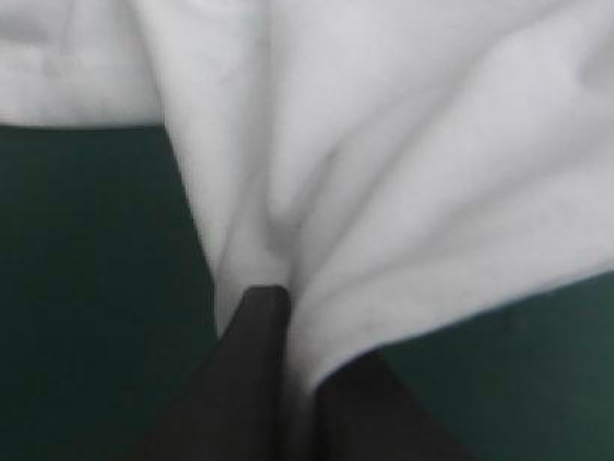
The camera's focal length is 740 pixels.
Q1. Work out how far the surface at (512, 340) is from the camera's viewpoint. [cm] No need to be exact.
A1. In camera coordinates, the surface at (512, 340) has a depth of 18 centimetres.

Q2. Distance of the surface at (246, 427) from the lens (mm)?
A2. The estimated depth of the surface at (246, 427) from the camera is 81 millimetres.

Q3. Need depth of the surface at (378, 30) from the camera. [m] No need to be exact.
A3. The distance between the lens and the surface at (378, 30) is 0.17 metres.

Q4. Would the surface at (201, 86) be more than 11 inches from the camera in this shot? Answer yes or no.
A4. no

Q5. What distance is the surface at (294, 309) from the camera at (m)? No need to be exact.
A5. The surface at (294, 309) lies at roughly 0.11 metres from the camera.

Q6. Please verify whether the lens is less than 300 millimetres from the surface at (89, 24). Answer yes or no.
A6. yes

